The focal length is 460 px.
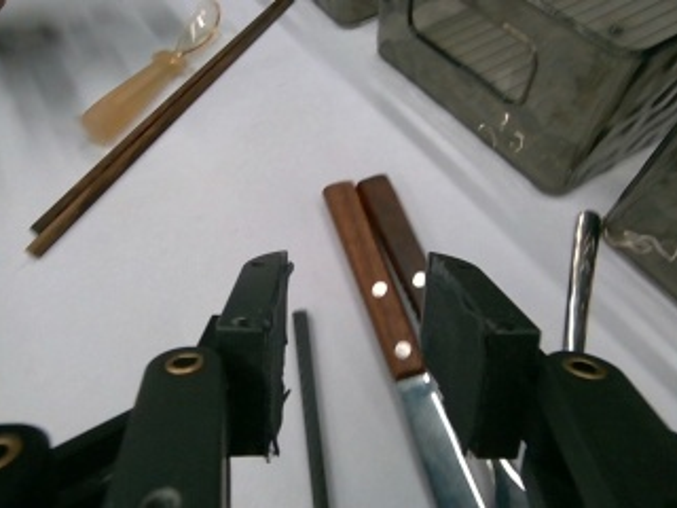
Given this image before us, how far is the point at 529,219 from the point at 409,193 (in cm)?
5.6

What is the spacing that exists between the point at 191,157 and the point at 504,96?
0.162 m

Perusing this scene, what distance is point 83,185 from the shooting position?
0.236m

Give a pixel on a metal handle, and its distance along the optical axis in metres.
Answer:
[580,278], 0.199 metres

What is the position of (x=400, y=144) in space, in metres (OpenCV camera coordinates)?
(0.033, -0.058, 0.246)

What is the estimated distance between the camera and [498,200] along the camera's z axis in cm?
22.3

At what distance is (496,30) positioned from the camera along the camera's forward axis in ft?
0.669

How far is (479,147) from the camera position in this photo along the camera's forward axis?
24.3 cm

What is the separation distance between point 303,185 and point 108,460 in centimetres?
18.3

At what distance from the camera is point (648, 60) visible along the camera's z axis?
0.535ft

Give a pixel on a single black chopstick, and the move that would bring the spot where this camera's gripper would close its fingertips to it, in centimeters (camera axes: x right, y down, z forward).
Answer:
(309, 413), offset (-1.3, 5.3, 5.8)

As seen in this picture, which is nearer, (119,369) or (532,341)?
(532,341)

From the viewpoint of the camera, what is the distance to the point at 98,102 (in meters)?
0.255

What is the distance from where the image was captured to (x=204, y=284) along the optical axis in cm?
20.5

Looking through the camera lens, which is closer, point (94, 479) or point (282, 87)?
point (94, 479)

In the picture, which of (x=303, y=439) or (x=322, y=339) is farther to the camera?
(x=322, y=339)

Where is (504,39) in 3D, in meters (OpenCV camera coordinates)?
(0.071, -0.092, 0.201)

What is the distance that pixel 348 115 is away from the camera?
26.2cm
